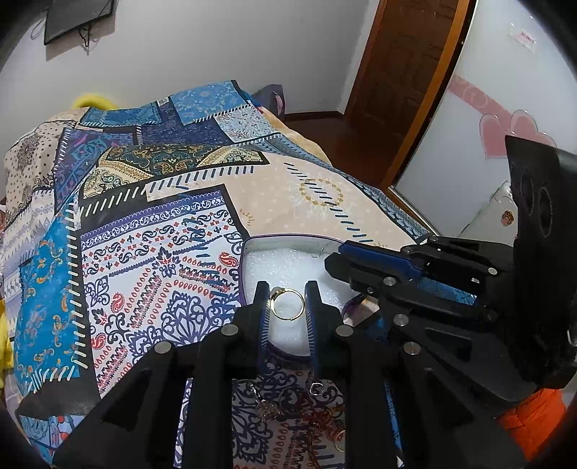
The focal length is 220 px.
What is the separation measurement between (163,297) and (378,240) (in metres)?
0.206

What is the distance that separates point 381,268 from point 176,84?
1.381 m

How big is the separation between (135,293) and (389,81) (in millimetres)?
1974

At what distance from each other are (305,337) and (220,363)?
74mm

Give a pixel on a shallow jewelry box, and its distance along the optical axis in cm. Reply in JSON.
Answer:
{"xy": [249, 242], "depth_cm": 16.6}

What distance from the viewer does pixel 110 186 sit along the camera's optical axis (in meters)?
0.178

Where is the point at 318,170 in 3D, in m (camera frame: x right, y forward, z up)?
(0.040, 0.296, 0.086)

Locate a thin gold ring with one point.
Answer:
(287, 303)

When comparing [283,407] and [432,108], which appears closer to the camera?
[283,407]

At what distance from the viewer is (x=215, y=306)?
15.7cm

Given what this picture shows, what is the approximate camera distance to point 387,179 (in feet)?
3.795

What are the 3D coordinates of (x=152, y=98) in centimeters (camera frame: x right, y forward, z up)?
(-77.1, 90.5, 75.8)

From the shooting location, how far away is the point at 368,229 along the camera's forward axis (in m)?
0.228

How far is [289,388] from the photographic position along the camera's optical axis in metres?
0.125

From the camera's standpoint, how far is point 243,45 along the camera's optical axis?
97.1 centimetres

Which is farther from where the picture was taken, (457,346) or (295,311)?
(295,311)

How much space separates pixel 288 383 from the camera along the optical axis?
12.7 cm

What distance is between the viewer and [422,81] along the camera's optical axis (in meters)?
1.110

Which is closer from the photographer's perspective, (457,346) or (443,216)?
(457,346)
